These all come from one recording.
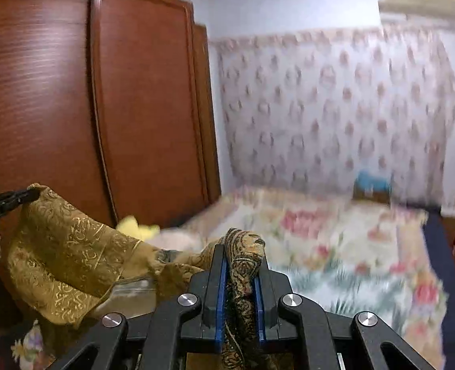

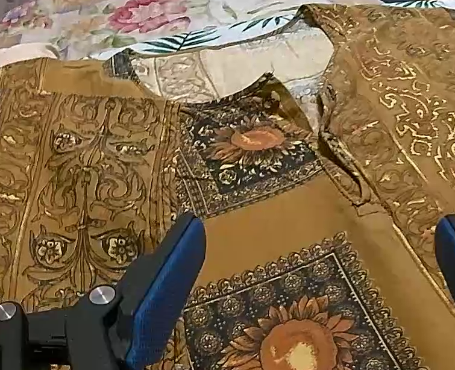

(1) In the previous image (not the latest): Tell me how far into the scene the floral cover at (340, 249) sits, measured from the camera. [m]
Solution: The depth is 0.98 m.
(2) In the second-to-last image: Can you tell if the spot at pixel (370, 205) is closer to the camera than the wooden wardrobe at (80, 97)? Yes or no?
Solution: no
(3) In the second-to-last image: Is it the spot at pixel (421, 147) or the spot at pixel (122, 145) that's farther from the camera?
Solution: The spot at pixel (421, 147) is further.
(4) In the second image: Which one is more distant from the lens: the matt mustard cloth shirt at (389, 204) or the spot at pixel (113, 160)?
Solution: The spot at pixel (113, 160) is the more distant one.
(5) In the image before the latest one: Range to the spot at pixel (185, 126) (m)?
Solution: 1.53 m or so.
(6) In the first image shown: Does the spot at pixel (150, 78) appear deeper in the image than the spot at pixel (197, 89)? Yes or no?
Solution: no
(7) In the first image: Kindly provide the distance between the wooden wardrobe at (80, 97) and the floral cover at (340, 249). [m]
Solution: Straight line: 1.33 m.
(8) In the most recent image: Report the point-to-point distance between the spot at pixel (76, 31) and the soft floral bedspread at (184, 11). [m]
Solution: It comes to 0.35 m.
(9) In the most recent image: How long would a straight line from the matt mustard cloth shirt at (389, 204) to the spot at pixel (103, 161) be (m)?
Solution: That's roughly 0.18 m.
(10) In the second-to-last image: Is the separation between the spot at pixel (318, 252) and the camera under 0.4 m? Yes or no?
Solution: no
